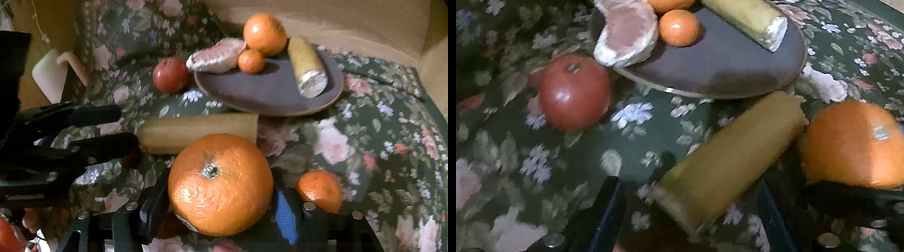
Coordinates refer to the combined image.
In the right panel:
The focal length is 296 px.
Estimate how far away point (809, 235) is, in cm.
7.4
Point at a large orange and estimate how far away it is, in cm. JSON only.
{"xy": [856, 144], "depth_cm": 12.7}
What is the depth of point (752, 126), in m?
0.168
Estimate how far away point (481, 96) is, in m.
0.179
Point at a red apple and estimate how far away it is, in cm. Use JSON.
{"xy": [575, 91], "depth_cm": 16.0}
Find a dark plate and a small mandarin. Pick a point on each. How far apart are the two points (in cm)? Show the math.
Dark plate: at (731, 67), depth ≈ 23.6 cm
Small mandarin: at (679, 27), depth ≈ 22.9 cm
Gap in the image plane ≈ 5.2 cm
Depth gap = 23.6 − 22.9 = 0.7 cm
Distance = √(gap in the image plane² + depth gap²) = √(5.2² + 0.7²) = 5.2 cm
